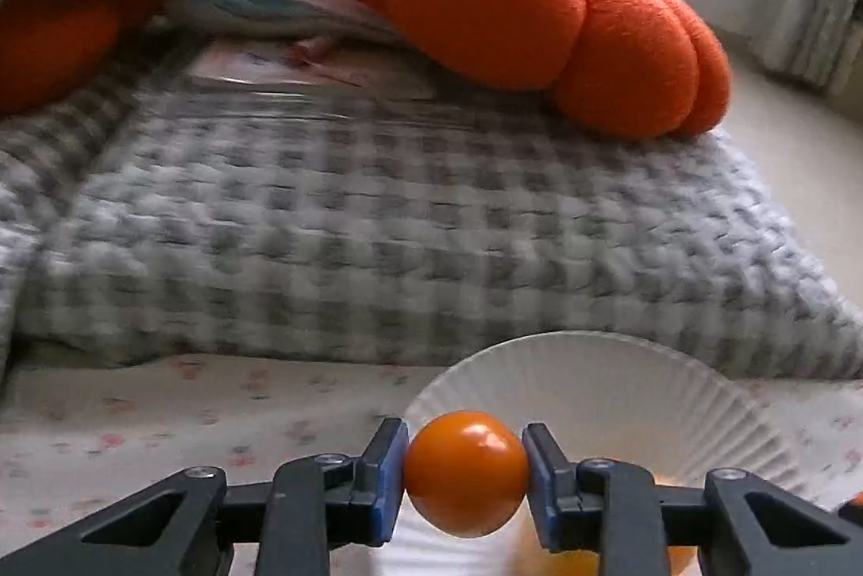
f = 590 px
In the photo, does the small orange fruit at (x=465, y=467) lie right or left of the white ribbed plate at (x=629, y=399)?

left

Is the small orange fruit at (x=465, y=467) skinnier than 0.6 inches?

no

